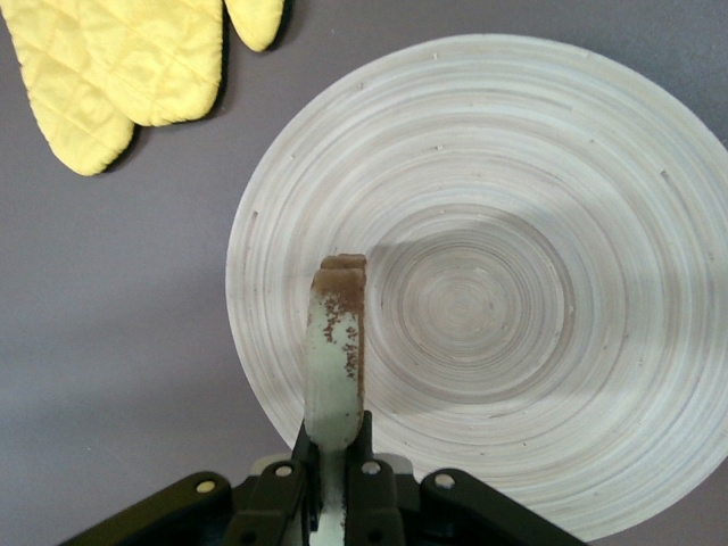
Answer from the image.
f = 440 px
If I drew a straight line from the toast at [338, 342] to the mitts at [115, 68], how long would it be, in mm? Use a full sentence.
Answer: The 3D distance between the toast at [338, 342] and the mitts at [115, 68] comes to 310 mm.
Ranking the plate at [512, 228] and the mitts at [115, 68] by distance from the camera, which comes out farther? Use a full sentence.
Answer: Of the pair the plate at [512, 228] and the mitts at [115, 68], the one farther out is the mitts.
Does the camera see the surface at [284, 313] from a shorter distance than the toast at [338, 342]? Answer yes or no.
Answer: No
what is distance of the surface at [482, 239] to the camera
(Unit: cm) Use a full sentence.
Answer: The distance from the camera to the surface at [482, 239] is 26.3 cm.
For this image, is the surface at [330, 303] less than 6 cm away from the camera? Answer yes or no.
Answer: No
